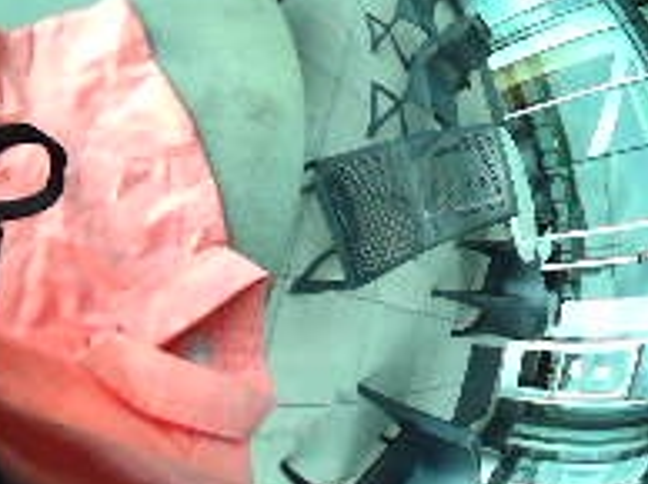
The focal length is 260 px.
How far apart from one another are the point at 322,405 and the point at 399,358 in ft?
1.864

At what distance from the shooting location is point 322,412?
1.046 metres

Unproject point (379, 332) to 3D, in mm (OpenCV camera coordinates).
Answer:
(291, 464, 1300)

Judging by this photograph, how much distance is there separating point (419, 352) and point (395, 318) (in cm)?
37.9

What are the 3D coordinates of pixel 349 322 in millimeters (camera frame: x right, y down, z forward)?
(119, 364, 1155)

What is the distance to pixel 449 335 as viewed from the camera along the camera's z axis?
1808 millimetres

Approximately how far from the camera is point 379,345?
129.8 cm

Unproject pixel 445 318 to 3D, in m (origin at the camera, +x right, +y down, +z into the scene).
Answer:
(0.885, 0.552, 1.764)

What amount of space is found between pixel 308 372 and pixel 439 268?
111.6 centimetres

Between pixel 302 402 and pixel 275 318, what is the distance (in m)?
0.400

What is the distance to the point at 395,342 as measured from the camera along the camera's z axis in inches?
54.69

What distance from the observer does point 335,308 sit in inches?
43.76

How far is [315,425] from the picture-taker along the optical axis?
101.9 centimetres

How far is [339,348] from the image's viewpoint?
1.115 m

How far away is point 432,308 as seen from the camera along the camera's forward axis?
5.345 ft

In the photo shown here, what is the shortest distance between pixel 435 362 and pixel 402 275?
803mm

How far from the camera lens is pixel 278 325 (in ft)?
3.085
